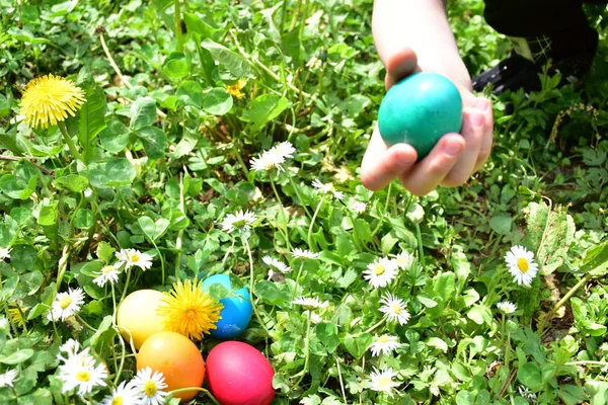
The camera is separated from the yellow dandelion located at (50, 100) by 658 millimeters.
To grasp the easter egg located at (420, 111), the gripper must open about 44 millimeters.
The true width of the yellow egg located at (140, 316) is 38 millimeters.
